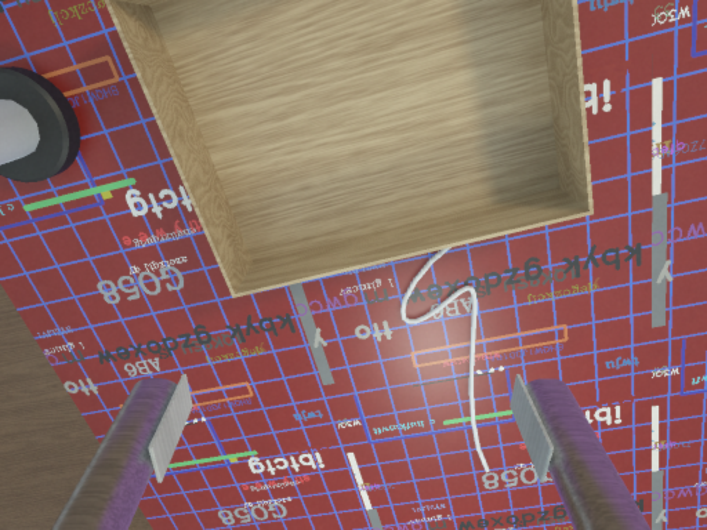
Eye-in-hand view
jaw tip to the bin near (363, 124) distance	0.29 meters
forward reach from the jaw tips to point (443, 293)	0.28 meters
gripper line-up move for point (316, 20)	0.03 meters left, 0.09 meters up
